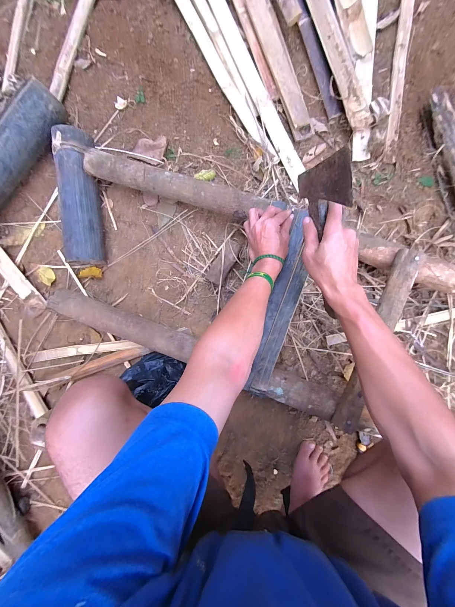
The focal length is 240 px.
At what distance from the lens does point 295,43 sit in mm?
597

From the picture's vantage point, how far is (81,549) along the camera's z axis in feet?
0.491

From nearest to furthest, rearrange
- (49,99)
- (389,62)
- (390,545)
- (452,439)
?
1. (452,439)
2. (390,545)
3. (49,99)
4. (389,62)

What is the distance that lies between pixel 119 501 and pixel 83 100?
0.874 m

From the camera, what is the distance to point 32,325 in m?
0.660

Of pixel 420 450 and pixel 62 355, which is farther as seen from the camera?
pixel 62 355

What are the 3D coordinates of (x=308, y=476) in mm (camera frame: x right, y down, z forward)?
(200, 426, 580)

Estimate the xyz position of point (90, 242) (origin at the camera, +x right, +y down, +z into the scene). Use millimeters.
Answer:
(-338, -150, 580)

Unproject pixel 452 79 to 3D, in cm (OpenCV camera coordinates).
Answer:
(56.3, -56.0, 59.0)

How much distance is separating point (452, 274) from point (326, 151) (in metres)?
0.414

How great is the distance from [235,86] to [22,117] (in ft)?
1.646

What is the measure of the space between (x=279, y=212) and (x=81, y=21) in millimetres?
724

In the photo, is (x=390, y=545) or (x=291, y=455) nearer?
(x=390, y=545)

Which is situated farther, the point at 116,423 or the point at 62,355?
the point at 62,355

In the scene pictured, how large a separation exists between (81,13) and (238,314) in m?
0.874

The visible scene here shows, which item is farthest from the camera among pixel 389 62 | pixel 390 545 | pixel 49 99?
pixel 389 62

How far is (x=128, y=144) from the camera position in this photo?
24.91 inches

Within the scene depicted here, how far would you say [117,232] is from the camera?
0.644 metres

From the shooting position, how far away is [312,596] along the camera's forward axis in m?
0.210

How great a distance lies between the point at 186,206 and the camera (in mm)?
633

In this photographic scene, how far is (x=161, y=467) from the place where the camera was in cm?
19.8

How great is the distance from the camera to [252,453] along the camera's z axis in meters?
0.640

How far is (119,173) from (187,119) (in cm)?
25.3
